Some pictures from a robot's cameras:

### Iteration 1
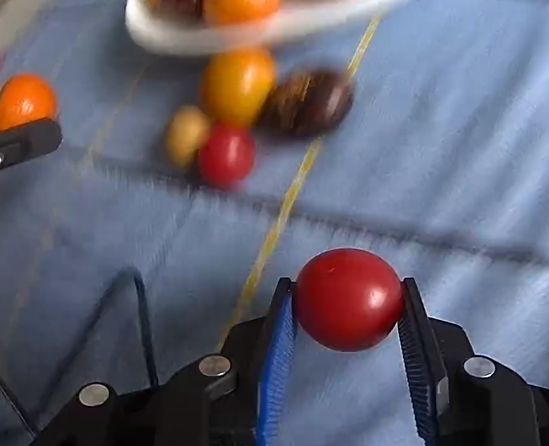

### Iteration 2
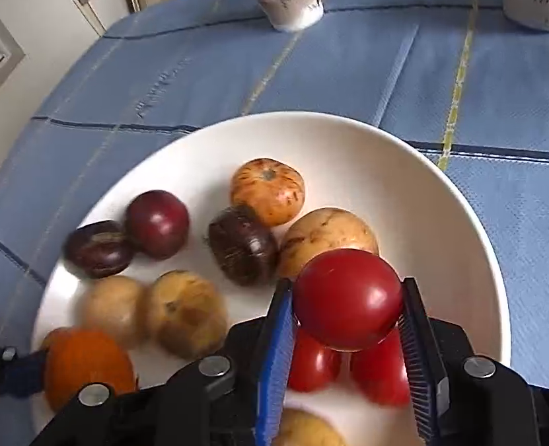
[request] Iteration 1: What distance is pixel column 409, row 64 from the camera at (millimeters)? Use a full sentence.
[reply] By my estimate, pixel column 409, row 64 is 184 mm from the camera.
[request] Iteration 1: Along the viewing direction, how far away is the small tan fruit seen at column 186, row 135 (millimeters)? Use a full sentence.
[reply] The estimated depth of the small tan fruit seen at column 186, row 135 from the camera is 191 mm.
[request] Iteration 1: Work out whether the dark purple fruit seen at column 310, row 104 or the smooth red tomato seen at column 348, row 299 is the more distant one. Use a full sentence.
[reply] For the dark purple fruit seen at column 310, row 104 versus the smooth red tomato seen at column 348, row 299, the deeper object is the dark purple fruit.
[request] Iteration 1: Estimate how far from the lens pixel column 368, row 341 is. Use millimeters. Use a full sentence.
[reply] The camera is separated from pixel column 368, row 341 by 109 mm.
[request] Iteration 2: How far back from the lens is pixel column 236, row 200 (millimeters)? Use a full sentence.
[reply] In camera coordinates, pixel column 236, row 200 has a depth of 212 mm.
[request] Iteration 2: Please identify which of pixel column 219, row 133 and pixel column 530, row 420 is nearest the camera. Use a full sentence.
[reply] Measured from the camera, the closer of pixel column 219, row 133 and pixel column 530, row 420 is pixel column 530, row 420.
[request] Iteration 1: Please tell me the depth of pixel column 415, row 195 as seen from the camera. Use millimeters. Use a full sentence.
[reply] The distance from the camera to pixel column 415, row 195 is 156 mm.
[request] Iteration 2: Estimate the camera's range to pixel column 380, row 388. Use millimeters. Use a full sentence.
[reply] Pixel column 380, row 388 is at a depth of 139 mm.
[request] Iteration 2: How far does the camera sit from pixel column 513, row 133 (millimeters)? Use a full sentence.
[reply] Pixel column 513, row 133 is at a depth of 203 mm.
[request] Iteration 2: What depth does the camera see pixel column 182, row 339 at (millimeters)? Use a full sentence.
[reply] The z-distance from the camera to pixel column 182, row 339 is 181 mm.
